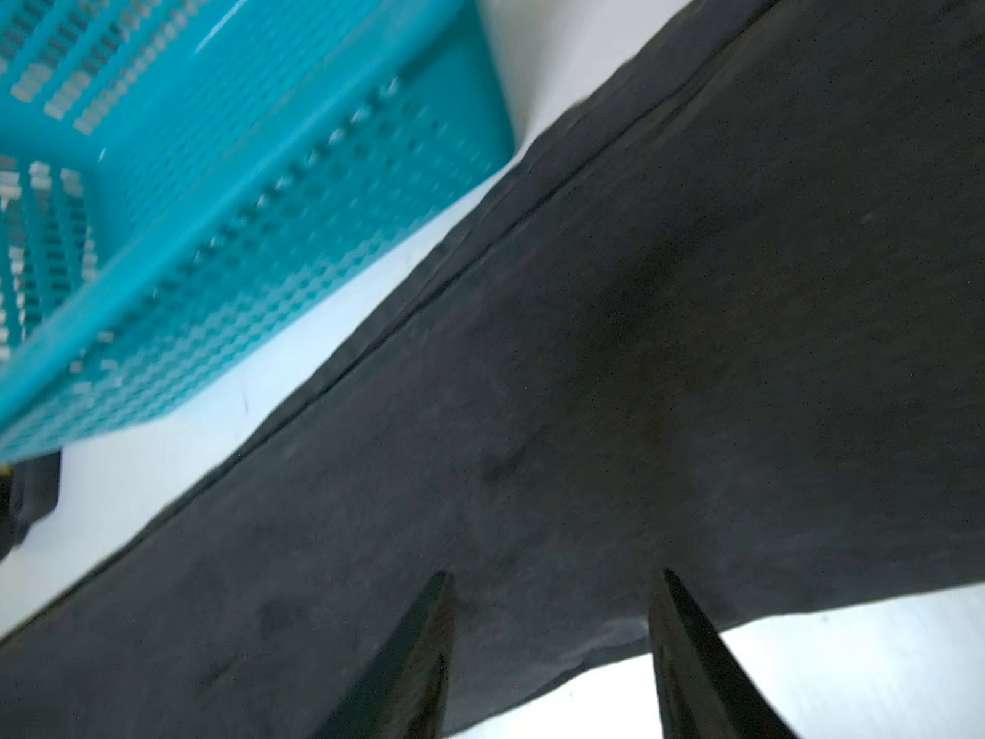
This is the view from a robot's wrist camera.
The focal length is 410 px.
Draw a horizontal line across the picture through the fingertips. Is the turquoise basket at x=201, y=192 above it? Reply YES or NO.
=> YES
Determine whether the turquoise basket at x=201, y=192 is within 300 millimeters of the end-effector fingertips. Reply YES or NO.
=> YES
